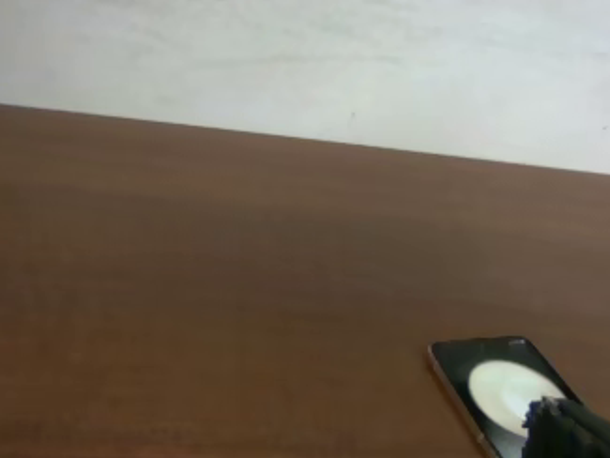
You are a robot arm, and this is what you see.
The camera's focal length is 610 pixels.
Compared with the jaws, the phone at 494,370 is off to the right.
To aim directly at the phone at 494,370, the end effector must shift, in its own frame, down.
